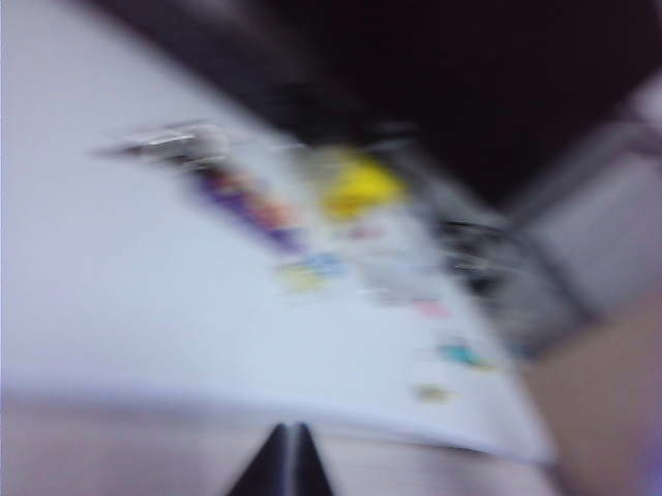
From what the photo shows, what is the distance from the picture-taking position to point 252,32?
55.4 centimetres

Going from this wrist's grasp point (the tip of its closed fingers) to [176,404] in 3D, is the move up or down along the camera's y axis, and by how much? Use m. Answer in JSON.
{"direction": "down", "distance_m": 0.038}

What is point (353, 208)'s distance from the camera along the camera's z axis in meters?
0.48

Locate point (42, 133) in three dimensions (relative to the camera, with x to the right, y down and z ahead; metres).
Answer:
(-0.168, -0.066, 0.268)

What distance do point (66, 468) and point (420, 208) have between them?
2.390 ft

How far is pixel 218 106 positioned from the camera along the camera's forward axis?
475 mm

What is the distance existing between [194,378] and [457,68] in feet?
1.53

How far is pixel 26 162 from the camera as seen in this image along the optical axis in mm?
245

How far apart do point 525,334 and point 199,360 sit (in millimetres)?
731

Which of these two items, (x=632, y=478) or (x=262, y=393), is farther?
(x=632, y=478)

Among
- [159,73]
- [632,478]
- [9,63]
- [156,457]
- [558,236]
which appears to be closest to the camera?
[156,457]

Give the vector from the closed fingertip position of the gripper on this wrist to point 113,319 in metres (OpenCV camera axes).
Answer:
(-0.099, -0.004, 0.131)

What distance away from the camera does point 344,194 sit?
1.571 ft

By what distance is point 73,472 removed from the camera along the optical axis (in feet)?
0.74

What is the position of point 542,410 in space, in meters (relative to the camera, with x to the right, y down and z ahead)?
(0.291, 0.232, 0.678)

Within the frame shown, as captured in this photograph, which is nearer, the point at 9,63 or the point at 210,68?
the point at 9,63

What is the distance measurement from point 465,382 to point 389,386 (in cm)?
15.6

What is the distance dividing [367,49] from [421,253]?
0.23 meters

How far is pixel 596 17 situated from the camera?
1.783ft

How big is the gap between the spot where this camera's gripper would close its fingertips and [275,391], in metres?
0.19

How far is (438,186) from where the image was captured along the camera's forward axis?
840 mm

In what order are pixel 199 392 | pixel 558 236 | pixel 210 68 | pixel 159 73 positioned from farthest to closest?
pixel 558 236
pixel 210 68
pixel 159 73
pixel 199 392

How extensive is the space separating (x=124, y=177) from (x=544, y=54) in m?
0.50

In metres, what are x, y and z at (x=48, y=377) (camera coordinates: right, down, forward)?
(-0.116, 0.051, 0.187)

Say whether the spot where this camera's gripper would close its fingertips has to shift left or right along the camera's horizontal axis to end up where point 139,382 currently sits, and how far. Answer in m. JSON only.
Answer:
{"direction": "left", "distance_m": 0.083}

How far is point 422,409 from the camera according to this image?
1.296 feet

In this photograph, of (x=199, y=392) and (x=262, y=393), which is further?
(x=262, y=393)
